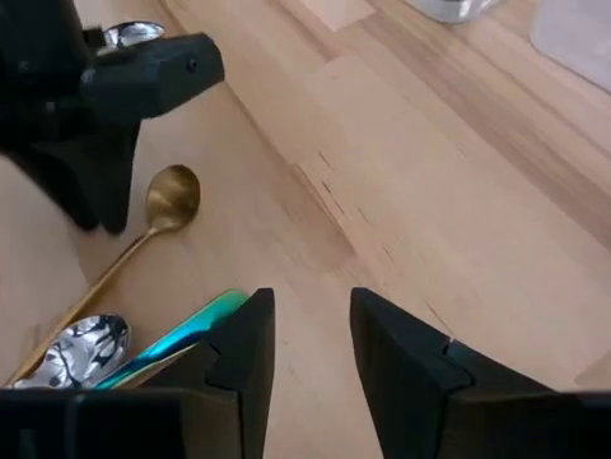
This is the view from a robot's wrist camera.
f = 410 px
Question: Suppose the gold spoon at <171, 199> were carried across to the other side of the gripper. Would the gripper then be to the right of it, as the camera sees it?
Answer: no

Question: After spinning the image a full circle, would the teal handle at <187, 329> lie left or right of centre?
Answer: left

